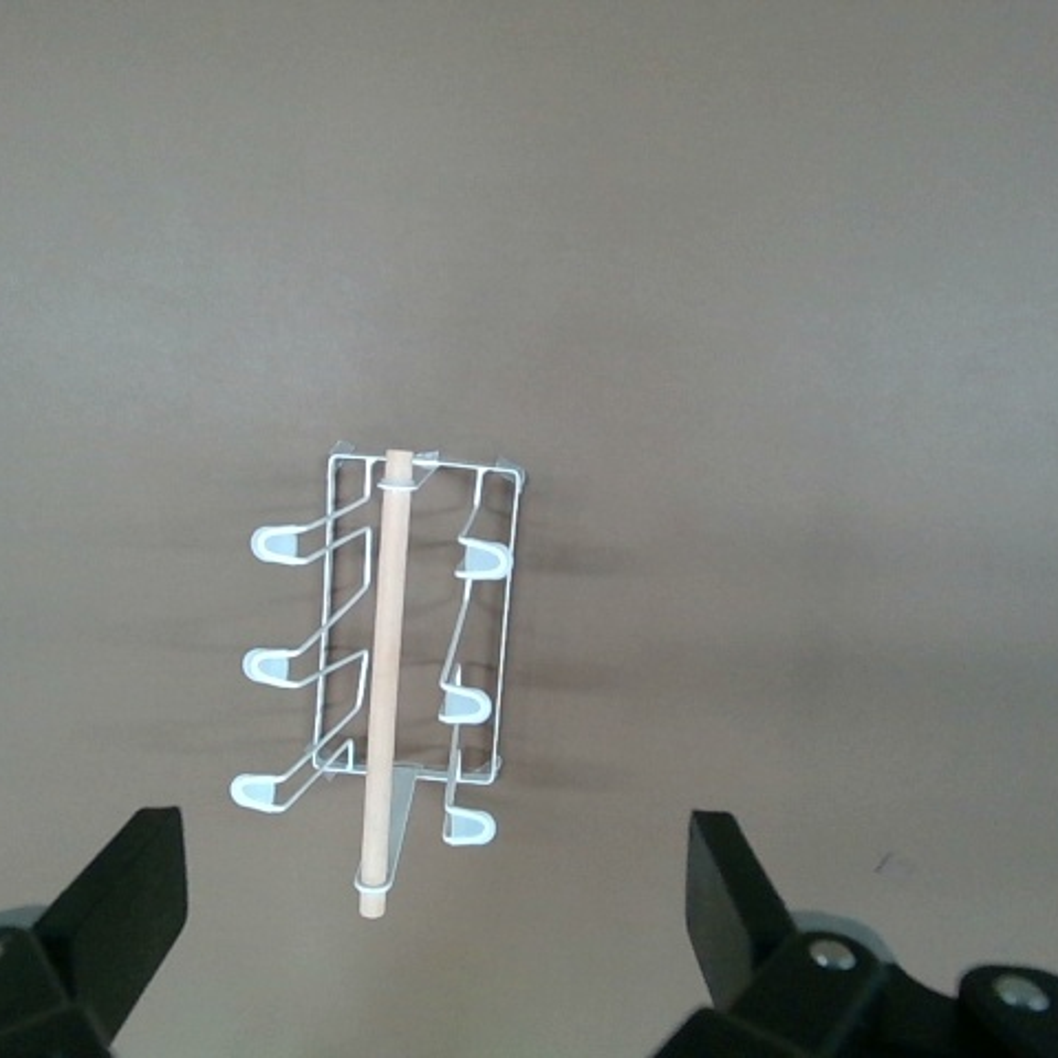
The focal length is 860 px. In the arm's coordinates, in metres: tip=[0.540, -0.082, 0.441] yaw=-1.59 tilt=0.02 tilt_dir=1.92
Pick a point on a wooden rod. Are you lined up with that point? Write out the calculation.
Wooden rod: at (391, 563)
Where the gripper would land: (486, 566)
Gap right in the picture ≈ -0.044 m
Gap up in the picture ≈ 0.025 m
Picture right, in the arm's axes = (cos(yaw), sin(yaw)) = (cos(-1.59), sin(-1.59)) = (-0.019, -1.000)
Picture up, in the arm's axes = (-sin(yaw), cos(yaw)) = (1.000, -0.019)
Move = gap right * picture right + gap up * picture up = -0.044 * (-0.019, -1.000) + 0.025 * (1.000, -0.019) = (0.026, 0.044) m
Target = tip + move = (0.540, -0.082) + (0.026, 0.044) = (0.566, -0.038) m
Distance to move = sqrt(0.026^2 + 0.044^2) = 0.051 m
Lined up (within 0.02 m)? 0.051 >= 0.02, so no
